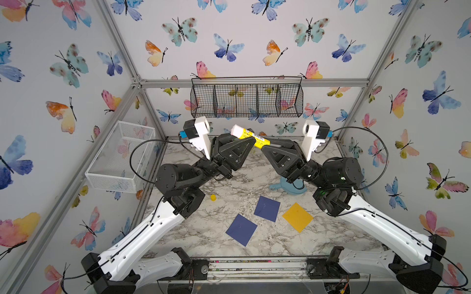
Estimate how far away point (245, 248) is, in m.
0.811
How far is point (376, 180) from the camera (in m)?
0.378
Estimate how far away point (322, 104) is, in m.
1.082
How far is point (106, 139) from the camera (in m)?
0.680
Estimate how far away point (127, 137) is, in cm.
82.0
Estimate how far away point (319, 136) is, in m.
0.398
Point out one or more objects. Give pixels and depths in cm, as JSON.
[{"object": "left navy envelope", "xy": [241, 229], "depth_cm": 86.8}]
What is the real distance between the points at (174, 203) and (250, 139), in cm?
24.6
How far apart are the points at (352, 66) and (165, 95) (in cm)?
97.9
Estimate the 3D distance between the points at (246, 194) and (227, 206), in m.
0.121
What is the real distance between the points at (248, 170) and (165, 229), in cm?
67.4
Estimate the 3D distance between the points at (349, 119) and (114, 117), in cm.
123.9
